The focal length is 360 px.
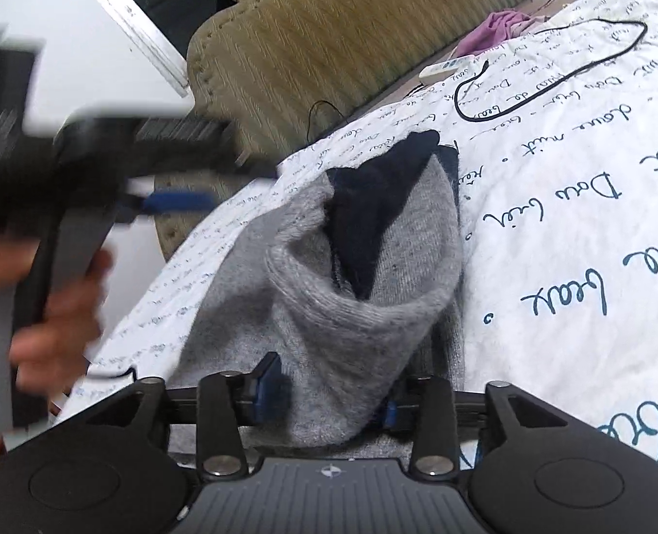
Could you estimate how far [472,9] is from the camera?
1.22 m

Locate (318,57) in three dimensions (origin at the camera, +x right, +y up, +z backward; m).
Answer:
(-0.037, 0.704, -1.066)

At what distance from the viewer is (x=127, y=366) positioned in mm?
412

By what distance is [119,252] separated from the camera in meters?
1.03

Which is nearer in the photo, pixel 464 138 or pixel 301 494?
pixel 301 494

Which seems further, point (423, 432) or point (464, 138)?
point (464, 138)

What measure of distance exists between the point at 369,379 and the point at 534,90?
1.039ft

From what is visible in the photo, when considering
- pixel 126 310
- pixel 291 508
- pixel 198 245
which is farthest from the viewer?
pixel 126 310

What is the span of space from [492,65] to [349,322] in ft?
1.62

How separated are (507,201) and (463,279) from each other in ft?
0.20

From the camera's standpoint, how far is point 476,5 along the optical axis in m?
1.22

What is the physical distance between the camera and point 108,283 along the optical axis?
1.03 meters

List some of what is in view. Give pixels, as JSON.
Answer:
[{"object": "grey sock", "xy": [334, 310]}]

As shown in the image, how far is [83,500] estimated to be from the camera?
1.49 inches

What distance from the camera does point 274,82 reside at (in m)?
1.04

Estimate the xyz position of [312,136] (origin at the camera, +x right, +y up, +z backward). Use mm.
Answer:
(-53, 424, -1123)

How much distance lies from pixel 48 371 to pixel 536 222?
0.834ft

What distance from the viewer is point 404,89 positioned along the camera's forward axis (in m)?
1.04
